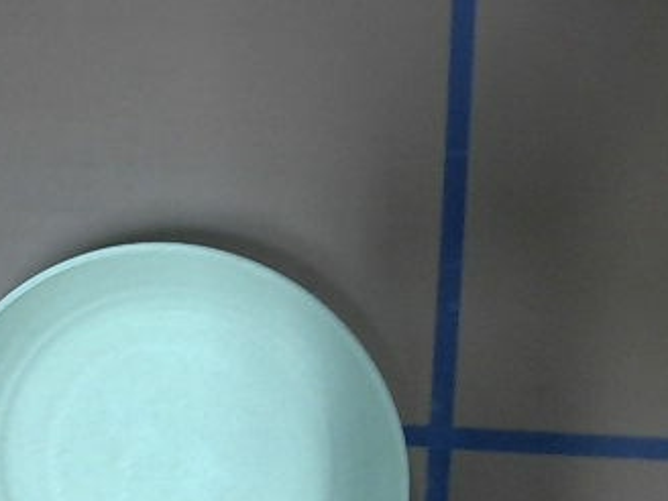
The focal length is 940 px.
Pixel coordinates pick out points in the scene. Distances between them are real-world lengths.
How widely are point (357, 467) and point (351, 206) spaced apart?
0.111m

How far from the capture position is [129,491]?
1.337 ft

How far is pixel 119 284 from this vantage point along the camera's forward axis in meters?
0.391

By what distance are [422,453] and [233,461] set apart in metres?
0.082

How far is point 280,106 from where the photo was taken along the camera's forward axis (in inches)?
15.64

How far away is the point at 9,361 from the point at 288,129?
0.155 meters

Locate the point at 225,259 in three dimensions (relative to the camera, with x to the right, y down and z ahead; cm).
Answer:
(-4.4, 0.4, 37.7)

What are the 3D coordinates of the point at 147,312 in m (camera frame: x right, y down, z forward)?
(-0.080, 0.027, 0.399)

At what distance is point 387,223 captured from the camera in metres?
0.402

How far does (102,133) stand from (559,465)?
0.242 meters

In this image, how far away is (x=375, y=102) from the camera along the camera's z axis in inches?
15.64

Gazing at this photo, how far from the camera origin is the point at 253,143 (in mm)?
398

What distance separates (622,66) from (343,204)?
0.418 ft

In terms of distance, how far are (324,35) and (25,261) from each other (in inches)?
6.32

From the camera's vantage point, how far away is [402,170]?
1.312 ft

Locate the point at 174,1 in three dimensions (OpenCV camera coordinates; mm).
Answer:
(-67, -104, 393)

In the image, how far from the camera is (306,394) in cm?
40.3

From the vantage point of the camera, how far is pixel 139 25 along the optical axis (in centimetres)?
39.4
